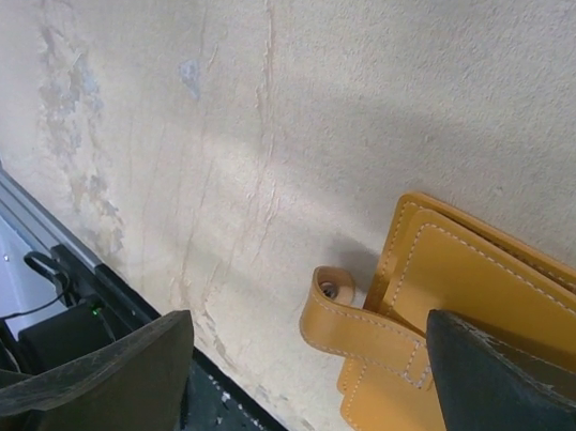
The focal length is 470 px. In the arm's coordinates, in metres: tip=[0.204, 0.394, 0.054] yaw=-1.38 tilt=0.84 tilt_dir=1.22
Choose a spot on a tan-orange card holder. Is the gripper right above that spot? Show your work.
Tan-orange card holder: pixel (456, 267)
Where the gripper would land: (345, 302)
Offset right in the picture ≈ 0.034 m
Offset up in the picture ≈ 0.021 m
Picture right, in the arm's axes = (cos(yaw), sin(yaw)) = (cos(-1.38), sin(-1.38)) = (0.190, -0.982)
Picture up, in the arm's axes = (-sin(yaw), cos(yaw)) = (0.982, 0.190)
Move = offset right × picture right + offset up × picture up = 0.034 × (0.190, -0.982) + 0.021 × (0.982, 0.190) = (0.027, -0.029) m
Target = tip + move = (0.204, 0.394) + (0.027, -0.029) = (0.231, 0.365) m
Distance to move = √(0.027² + (-0.029)²) = 0.040 m
Lined up (within 0.02 m)? 0.040 ≥ 0.02, so no
